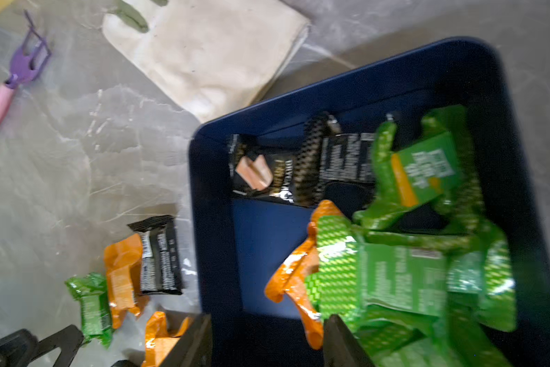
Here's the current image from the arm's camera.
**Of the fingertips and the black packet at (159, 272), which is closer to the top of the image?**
The black packet at (159, 272)

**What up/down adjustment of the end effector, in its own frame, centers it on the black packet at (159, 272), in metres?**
Down: 0.088 m

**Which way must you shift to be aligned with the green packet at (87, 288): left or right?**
Left

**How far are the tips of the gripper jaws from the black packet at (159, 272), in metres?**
About 0.181 m

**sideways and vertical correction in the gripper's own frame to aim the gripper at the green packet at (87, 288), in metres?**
Left: 0.207 m / down: 0.130 m

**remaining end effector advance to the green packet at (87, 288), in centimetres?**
About 13.6 cm

